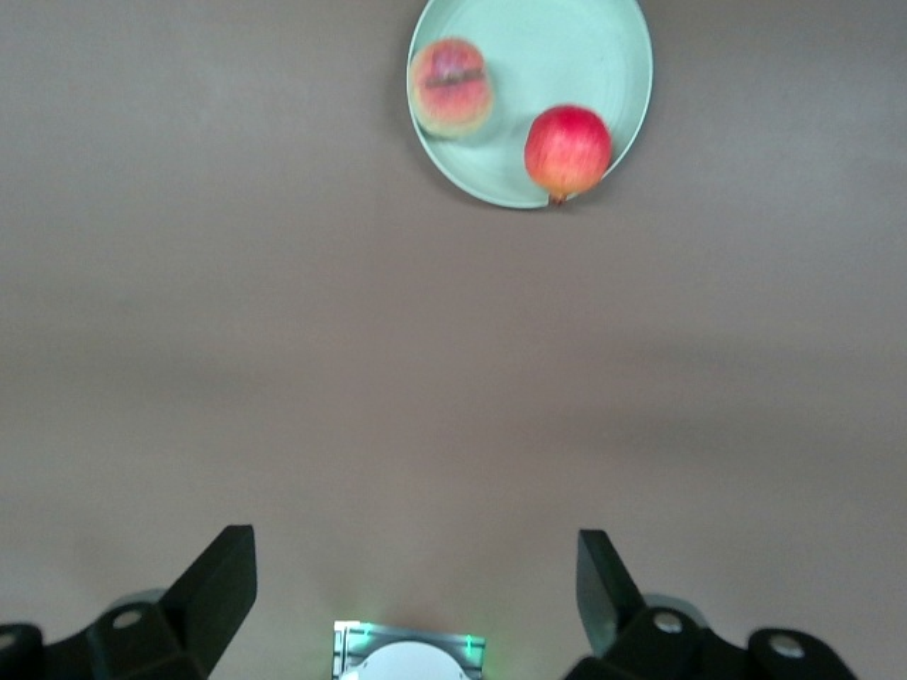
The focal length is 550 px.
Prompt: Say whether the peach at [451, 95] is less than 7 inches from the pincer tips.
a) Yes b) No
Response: b

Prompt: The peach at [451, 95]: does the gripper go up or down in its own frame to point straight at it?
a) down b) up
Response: b

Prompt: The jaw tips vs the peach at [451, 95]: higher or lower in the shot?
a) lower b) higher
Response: a

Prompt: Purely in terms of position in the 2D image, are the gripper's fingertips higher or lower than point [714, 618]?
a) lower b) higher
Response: b

